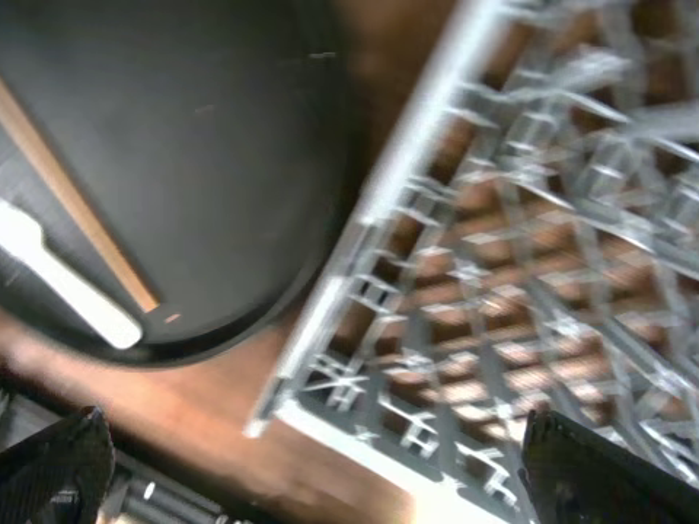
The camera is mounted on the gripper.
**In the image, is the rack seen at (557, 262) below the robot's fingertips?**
No.

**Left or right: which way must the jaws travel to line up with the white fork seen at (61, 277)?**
The side of the gripper that the white fork seen at (61, 277) is on is the left.

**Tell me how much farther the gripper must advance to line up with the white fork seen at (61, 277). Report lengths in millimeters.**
Measured along the approach axis, the fingertips are short of the white fork seen at (61, 277) by 271 millimeters.

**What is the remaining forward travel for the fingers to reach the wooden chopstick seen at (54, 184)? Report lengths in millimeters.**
The axial distance from the jaws to the wooden chopstick seen at (54, 184) is 288 millimeters.

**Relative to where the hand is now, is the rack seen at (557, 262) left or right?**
The rack seen at (557, 262) lies to the gripper's right.

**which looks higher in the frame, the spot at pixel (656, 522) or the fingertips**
In the frame, the fingertips appear higher than the spot at pixel (656, 522).

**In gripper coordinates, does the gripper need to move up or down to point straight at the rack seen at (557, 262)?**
In the tool frame, the vertical direction toward the rack seen at (557, 262) is down.

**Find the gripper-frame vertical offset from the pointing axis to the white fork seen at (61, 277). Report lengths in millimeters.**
The TCP, moving up or down in the tool frame to center on the white fork seen at (61, 277), needs to go 101 millimeters down.

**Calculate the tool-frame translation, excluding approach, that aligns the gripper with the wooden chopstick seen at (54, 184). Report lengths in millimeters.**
Aligning the claw with the wooden chopstick seen at (54, 184) in the tool frame takes 210 millimeters to the left and 27 millimeters down.

